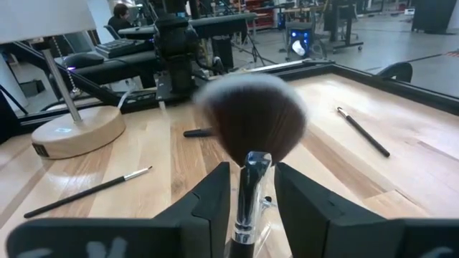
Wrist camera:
On a round trip from its current spot to the tan disc and back, does the gripper's return leg head left in the camera view? -> No.
If the gripper moved right, as seen from its wrist camera, would that carry it toward the tan disc? -> No.
